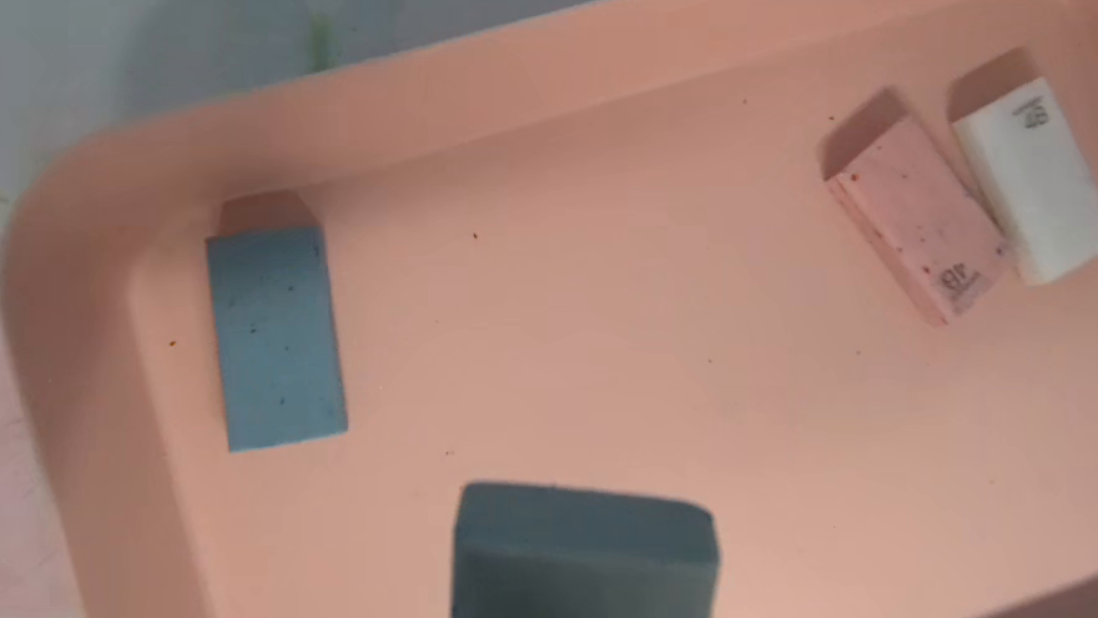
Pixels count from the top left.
To increase the gap between the grey-blue eraser at (x=583, y=572) and the blue eraser at (x=276, y=327) by moving only the grey-blue eraser at (x=583, y=572), do I sweep it right or left in the image? Answer: Right
Suppose one were moved onto the camera's line of sight to the other, both keeping their distances. Which of the white eraser at (x=1025, y=156) or the grey-blue eraser at (x=583, y=572) would do the blocking? Answer: The grey-blue eraser
In a depth image where larger numbers mean farther from the camera, which would have the larger value, the blue eraser at (x=276, y=327) or the grey-blue eraser at (x=583, y=572)? Answer: The blue eraser
Scanning sideways across the image, starting from which edge, right or left, would the blue eraser at (x=276, y=327) turn up later? Answer: Right
Suppose you tipped the photo onto its side so its top edge faced right. Which of the blue eraser at (x=276, y=327) or the grey-blue eraser at (x=583, y=572) would sit nearer the right edge? Answer: The blue eraser
Scanning the photo from right to left, which object comes up first: the grey-blue eraser at (x=583, y=572) or the white eraser at (x=1025, y=156)? Answer: The white eraser
